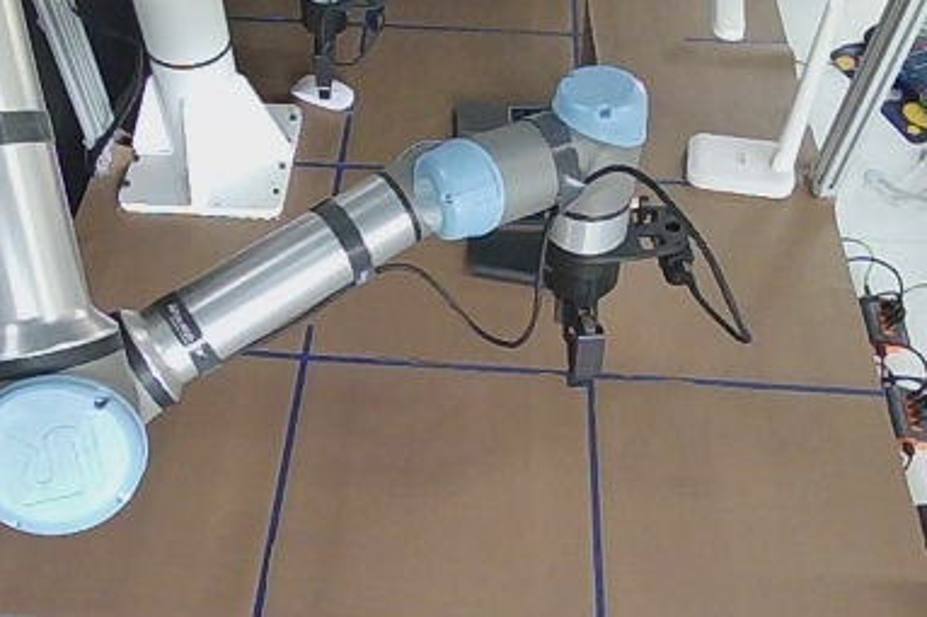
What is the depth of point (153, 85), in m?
1.372
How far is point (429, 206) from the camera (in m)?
0.731
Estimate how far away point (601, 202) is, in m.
0.759
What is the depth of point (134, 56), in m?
1.316
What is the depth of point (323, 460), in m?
1.159
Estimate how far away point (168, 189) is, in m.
1.428
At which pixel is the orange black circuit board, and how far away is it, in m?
(884, 315), 1.383 m
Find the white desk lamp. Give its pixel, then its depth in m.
(710, 160), 1.455 m
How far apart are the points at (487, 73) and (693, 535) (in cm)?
94.8
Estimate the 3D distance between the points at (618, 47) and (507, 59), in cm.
22.0
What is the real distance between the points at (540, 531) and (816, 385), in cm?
45.1
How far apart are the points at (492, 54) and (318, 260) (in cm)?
102.2
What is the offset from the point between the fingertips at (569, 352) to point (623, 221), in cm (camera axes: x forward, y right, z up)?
-17.3, 1.8, 10.8
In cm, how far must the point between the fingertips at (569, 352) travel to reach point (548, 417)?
24.5
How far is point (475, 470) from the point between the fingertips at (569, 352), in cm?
25.3
